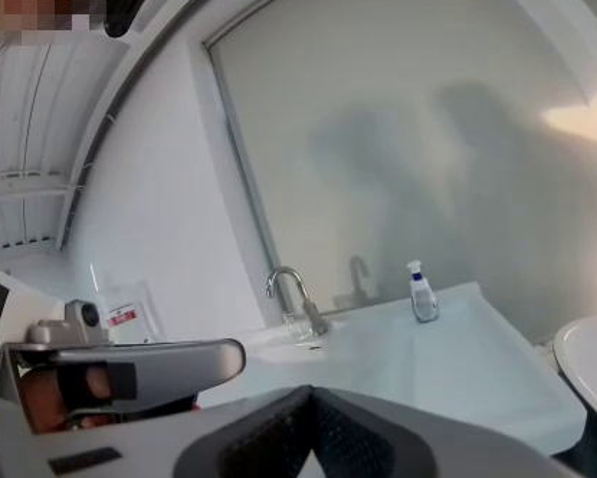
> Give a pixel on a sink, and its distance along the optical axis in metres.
(443,349), 0.309 m
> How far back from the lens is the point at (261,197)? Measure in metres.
Close to 0.933 m.
